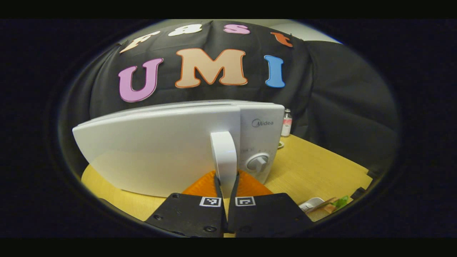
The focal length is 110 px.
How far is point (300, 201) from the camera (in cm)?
16.5
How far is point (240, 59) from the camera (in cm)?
46.0
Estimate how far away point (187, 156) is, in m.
0.131
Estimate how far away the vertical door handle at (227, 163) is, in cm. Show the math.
Physical size ≈ 2.2 cm
Endpoints: (215, 165), (237, 162)
Size in the image = √((237 − 215)² + (165 − 162)²) = 22 px
Depth = focal length × physical size / size in the image = 110 × 2.2 / 22 = 11.0 cm
